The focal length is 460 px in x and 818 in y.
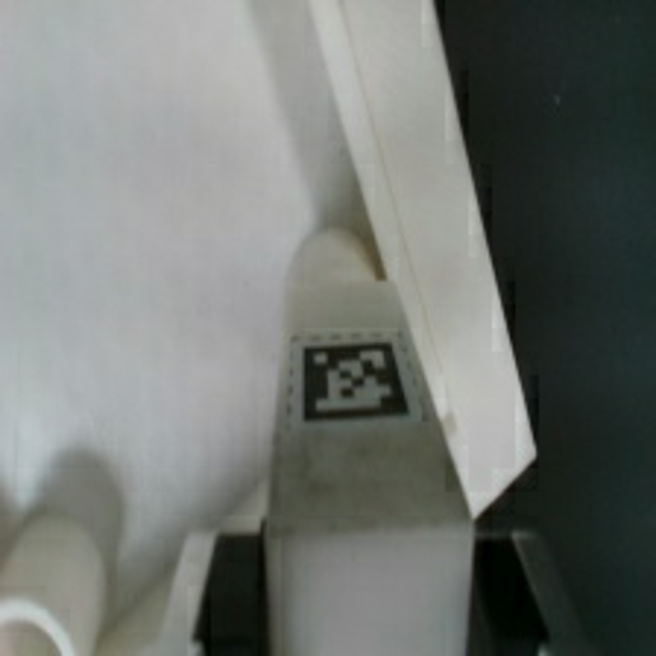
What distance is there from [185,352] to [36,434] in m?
0.05

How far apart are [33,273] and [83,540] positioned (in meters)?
0.06

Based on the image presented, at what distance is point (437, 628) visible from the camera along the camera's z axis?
68 mm

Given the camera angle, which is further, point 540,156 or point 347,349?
point 540,156

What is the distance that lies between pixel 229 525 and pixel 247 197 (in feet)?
0.23

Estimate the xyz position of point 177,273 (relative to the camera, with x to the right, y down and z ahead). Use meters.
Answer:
(-0.051, -0.009, 0.152)

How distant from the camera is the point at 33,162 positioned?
141mm

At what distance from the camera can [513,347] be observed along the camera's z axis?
0.17m

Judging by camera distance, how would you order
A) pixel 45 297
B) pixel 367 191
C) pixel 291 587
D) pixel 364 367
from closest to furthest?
pixel 291 587, pixel 364 367, pixel 367 191, pixel 45 297

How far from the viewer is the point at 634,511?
0.629ft

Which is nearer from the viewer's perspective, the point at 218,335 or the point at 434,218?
the point at 434,218

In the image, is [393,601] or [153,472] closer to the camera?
[393,601]

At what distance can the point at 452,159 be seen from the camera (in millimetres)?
126

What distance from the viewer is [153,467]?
16.5 centimetres

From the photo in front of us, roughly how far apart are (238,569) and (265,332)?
3.39 inches

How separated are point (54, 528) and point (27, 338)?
4.0cm

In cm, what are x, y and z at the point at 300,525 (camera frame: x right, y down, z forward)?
(-0.5, 1.6, 6.4)

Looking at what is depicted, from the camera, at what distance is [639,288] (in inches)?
6.75

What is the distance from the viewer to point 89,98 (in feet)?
0.46

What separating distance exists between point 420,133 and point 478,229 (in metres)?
0.02

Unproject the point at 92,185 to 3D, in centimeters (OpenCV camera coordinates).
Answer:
(-7.5, -2.4, 14.4)

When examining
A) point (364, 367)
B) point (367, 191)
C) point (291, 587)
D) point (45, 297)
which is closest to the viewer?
point (291, 587)

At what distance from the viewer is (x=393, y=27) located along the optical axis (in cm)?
11.8
